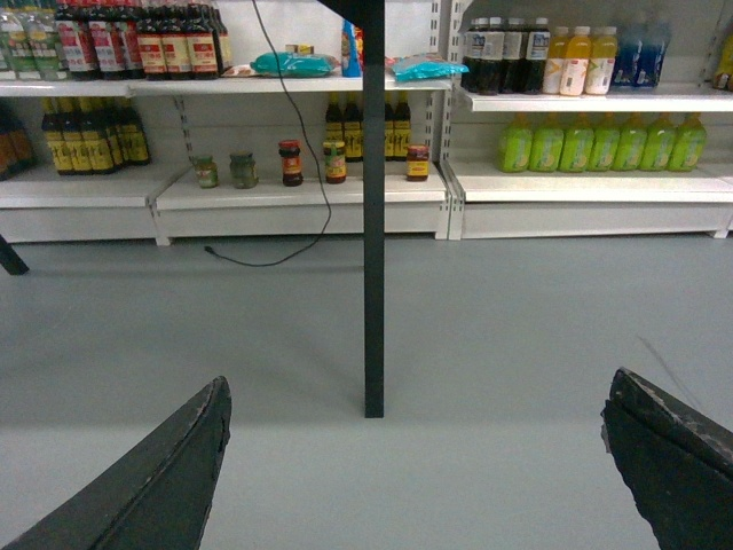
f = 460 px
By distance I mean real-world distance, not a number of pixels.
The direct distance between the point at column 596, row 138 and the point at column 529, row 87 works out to 1.0 feet.
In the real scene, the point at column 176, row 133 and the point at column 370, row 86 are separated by 4.1 feet, point to point.
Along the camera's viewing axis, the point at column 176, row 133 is 5.6 feet out.
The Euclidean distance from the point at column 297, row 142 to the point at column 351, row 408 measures 3.0 feet.
